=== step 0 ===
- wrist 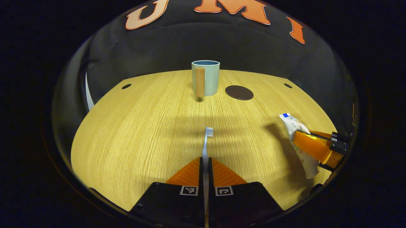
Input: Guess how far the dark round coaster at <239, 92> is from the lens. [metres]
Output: 0.309 m
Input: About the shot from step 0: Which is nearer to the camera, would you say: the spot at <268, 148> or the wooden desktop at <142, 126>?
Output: the spot at <268, 148>
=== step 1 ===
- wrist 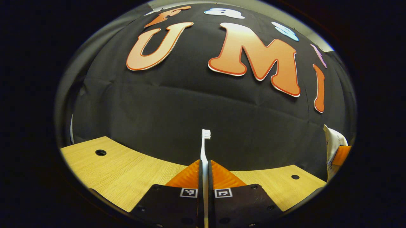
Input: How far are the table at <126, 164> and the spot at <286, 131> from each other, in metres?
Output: 0.669 m
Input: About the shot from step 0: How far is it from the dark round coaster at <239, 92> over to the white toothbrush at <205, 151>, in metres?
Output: 0.240 m
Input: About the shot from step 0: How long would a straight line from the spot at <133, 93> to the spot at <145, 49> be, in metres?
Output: 0.329 m
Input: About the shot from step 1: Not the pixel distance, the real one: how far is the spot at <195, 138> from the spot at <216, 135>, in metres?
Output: 0.076 m
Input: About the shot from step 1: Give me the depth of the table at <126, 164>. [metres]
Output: 0.266 m
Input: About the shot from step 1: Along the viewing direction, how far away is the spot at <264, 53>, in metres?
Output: 0.254 m
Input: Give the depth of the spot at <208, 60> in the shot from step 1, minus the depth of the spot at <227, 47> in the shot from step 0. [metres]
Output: -0.106 m
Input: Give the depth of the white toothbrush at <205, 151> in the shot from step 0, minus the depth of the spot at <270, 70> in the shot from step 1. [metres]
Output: -0.095 m
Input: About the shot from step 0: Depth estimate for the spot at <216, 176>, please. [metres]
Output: 0.092 m
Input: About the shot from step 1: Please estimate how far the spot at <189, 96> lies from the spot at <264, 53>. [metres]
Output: 0.334 m
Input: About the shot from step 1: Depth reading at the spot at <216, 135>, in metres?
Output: 0.338 m
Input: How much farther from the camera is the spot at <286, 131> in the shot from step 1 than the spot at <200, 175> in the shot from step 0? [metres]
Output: 0.219 m
